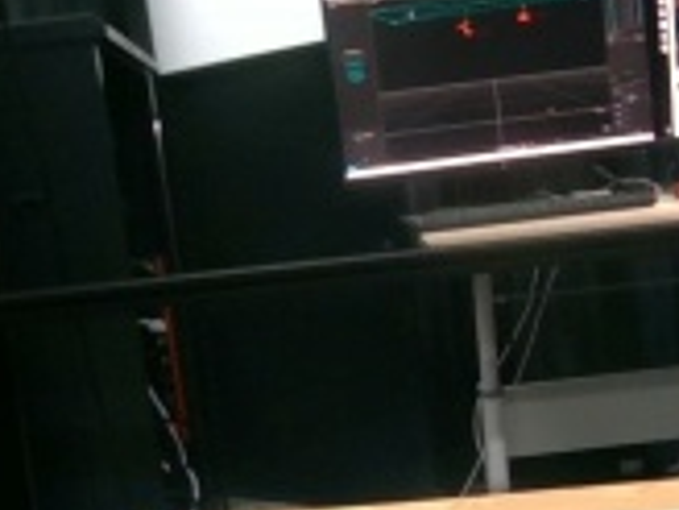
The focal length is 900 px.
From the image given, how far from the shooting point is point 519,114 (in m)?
1.789

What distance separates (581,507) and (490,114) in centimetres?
126.8

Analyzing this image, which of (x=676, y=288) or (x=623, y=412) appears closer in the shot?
(x=623, y=412)

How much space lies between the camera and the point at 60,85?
1.556 metres

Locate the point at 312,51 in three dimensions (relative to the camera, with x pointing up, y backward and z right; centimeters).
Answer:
(46.2, -209.4, -6.2)

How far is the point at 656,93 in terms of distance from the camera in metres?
1.789

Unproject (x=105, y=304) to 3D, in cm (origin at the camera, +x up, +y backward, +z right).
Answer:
(-6.8, -120.7, -31.5)

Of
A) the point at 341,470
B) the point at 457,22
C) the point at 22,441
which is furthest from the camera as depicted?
the point at 341,470

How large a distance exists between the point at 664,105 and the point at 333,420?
3.374ft

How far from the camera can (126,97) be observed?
72.66 inches

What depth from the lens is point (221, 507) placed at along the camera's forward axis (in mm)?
2163

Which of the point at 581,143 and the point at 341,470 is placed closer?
the point at 581,143

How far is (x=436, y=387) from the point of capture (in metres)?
2.153

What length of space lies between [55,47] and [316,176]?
0.745 meters

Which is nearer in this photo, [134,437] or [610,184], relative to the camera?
[134,437]

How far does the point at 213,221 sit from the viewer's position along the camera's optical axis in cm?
219.9

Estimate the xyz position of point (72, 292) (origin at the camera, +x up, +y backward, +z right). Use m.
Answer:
(-0.051, -1.209, -0.360)

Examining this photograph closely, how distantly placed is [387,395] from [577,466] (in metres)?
0.474

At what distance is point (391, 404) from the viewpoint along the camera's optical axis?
2151 millimetres

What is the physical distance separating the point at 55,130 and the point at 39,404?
0.471m

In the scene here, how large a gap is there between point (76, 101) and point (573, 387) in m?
1.139

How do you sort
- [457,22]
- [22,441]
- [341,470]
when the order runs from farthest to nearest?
[341,470], [457,22], [22,441]

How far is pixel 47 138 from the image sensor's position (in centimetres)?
156.4
